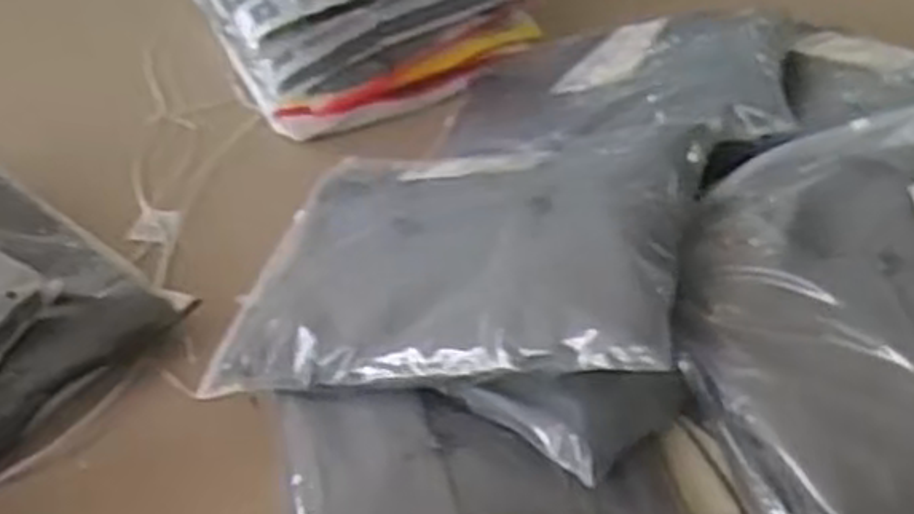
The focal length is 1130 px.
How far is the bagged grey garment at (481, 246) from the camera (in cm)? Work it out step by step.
Edges: (200, 396), (700, 132)
Physical size ≈ 44.2 cm
Size in pixels = √((700 - 200)² + (396 - 132)²) = 565 px
Depth = focal length × physical size / size in pixels = 1130 × 44.2 / 565 = 88.4 cm
